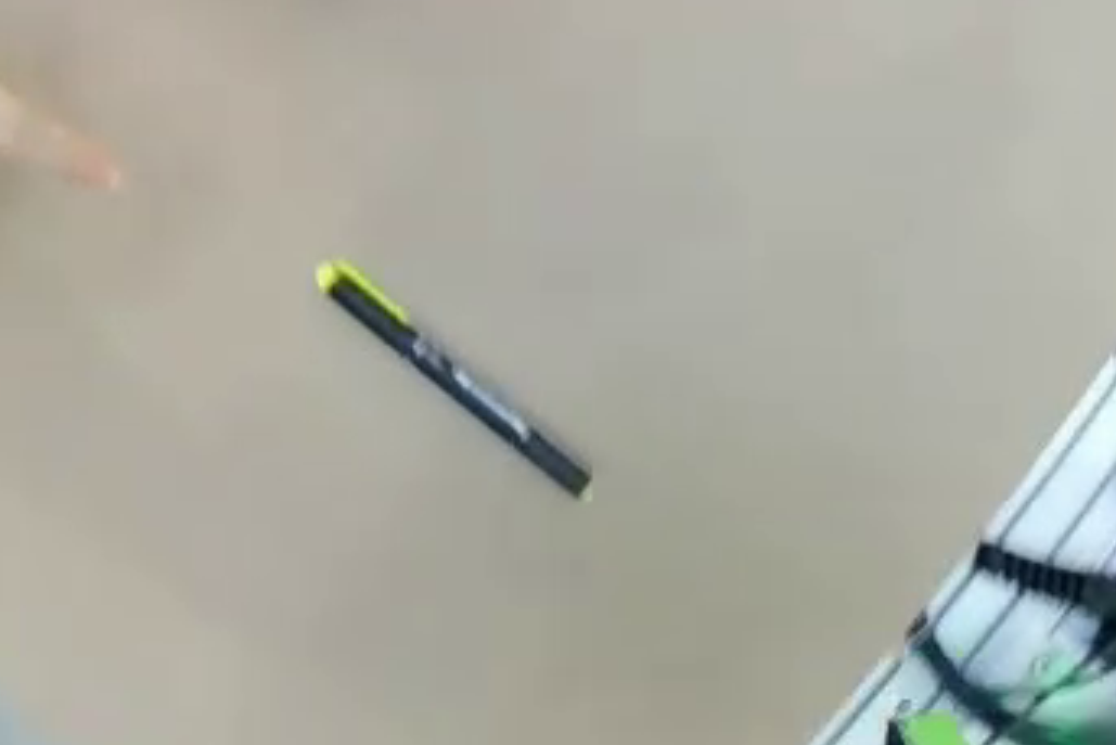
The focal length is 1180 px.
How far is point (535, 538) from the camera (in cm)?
45.2
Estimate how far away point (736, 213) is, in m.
0.429
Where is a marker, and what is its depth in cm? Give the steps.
Position in the image: (340, 281)
Endpoints: (322, 265), (587, 490)
Apparent span = √((587 - 322)² + (490 - 265)²) = 348 px
True span ≈ 13.2 cm
Depth = focal length · true span / apparent span = 1180 · 13.2 / 348 = 44.8 cm
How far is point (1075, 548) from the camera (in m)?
0.567
